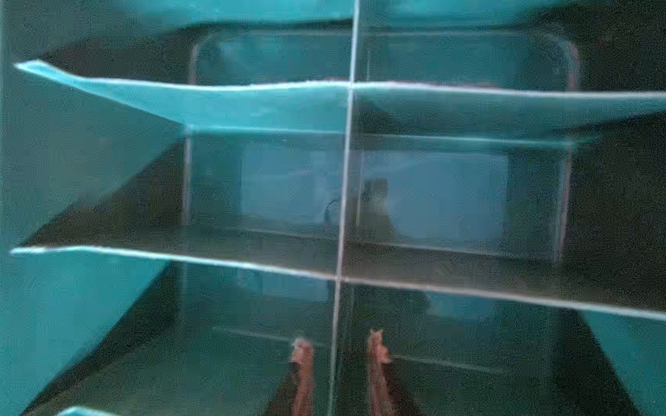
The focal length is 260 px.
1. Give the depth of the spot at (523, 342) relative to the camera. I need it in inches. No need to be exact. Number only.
6
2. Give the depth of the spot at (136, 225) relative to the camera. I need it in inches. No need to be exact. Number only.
5
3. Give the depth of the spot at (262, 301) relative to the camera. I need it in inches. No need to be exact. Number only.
7
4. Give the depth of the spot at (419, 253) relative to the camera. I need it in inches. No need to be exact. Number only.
6
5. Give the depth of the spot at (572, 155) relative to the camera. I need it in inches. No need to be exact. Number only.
5
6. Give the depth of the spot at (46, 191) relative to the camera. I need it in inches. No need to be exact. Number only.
4
